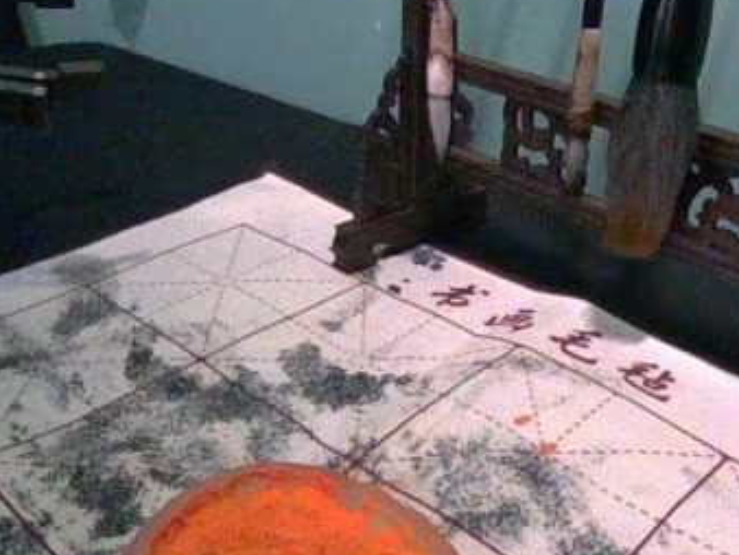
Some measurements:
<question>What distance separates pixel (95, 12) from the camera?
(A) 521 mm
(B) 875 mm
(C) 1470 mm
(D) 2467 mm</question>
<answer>(B) 875 mm</answer>
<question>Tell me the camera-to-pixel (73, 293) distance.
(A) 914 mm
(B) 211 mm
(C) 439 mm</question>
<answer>(C) 439 mm</answer>
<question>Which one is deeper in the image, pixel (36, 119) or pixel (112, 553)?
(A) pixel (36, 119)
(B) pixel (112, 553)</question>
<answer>(A) pixel (36, 119)</answer>
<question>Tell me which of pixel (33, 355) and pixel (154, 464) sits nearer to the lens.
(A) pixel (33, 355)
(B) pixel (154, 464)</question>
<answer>(B) pixel (154, 464)</answer>
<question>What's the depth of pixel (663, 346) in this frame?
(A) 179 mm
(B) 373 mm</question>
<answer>(B) 373 mm</answer>
